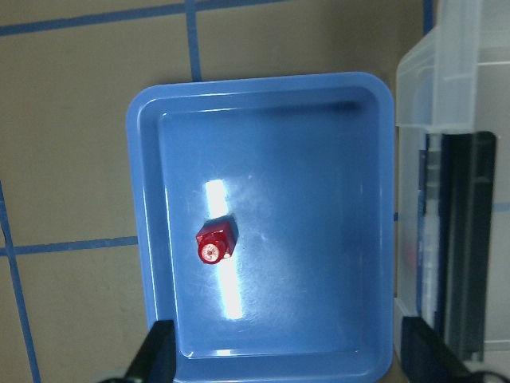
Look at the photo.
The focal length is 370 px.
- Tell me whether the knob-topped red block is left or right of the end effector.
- Left
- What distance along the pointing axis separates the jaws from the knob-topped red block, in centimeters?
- 19.8 centimetres
